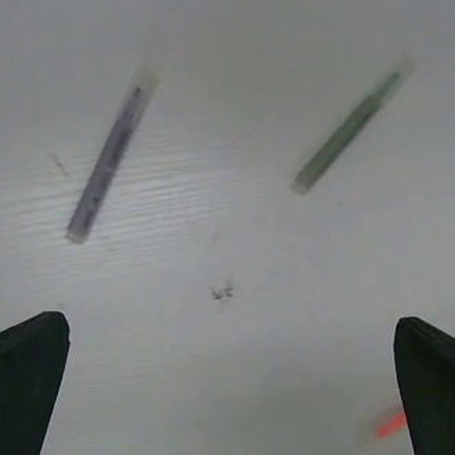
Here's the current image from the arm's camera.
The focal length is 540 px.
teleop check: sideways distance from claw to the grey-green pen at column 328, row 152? It comes to 5.9 cm to the right.
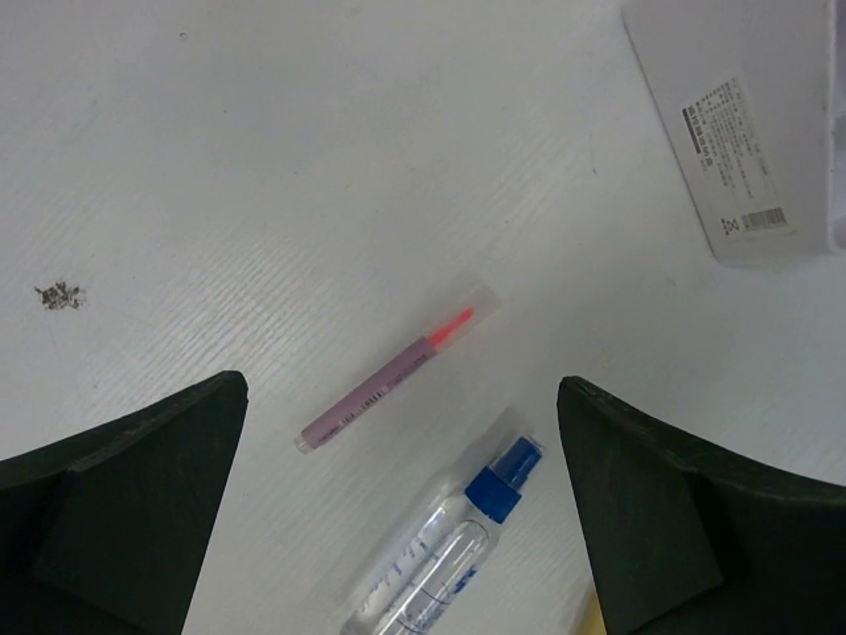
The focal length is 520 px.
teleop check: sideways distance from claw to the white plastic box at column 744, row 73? It comes to 12.8 cm to the right.
